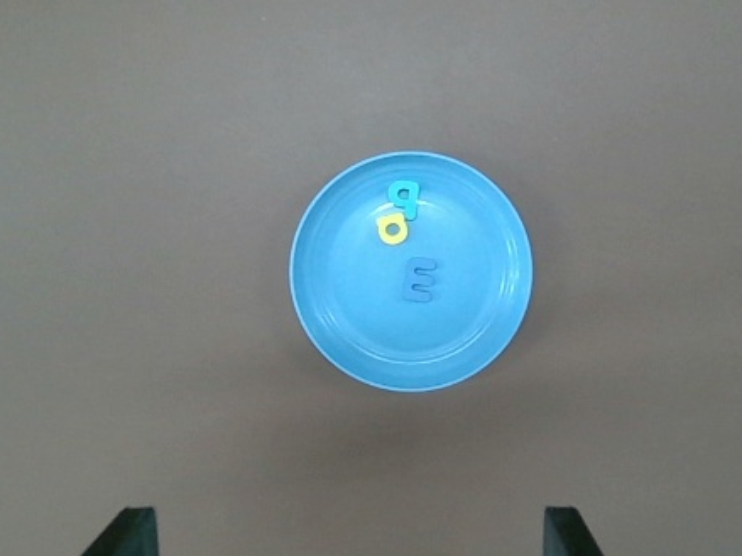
Question: Is the blue plate at [409, 301] on the left or right of the gripper as seen in the photo?
Answer: right

Question: State the up/down offset of the blue plate at [409, 301] from the gripper's pointing line in the tool frame.
Answer: 5 mm up

Question: How far past the fingertips, in the pointing direction, is the blue plate at [409, 301]?
Answer: about 393 mm

